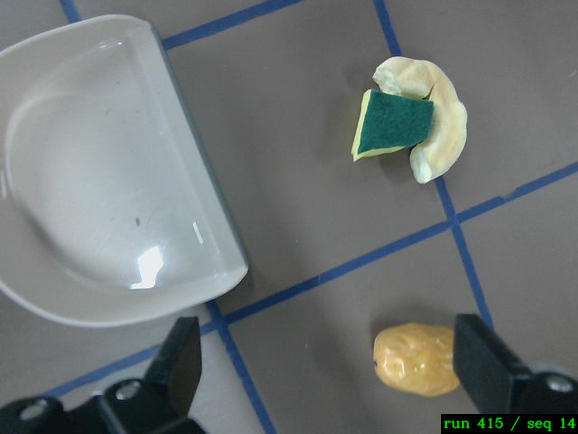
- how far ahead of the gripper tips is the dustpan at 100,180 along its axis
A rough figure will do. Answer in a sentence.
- The remaining forward travel before the fingers are even with the dustpan at 100,180 is 197 millimetres.
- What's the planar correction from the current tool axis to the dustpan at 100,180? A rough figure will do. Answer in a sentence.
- Pointing the fingers straight at the dustpan at 100,180 calls for a shift of 179 millimetres to the left and 28 millimetres up.
